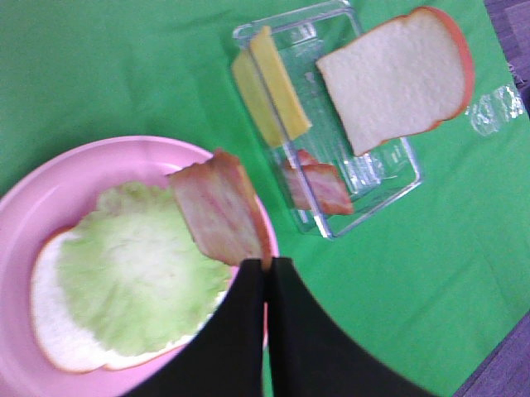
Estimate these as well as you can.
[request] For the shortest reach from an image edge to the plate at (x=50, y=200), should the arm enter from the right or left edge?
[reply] left
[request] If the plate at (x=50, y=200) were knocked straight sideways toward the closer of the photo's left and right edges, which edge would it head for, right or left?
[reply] left
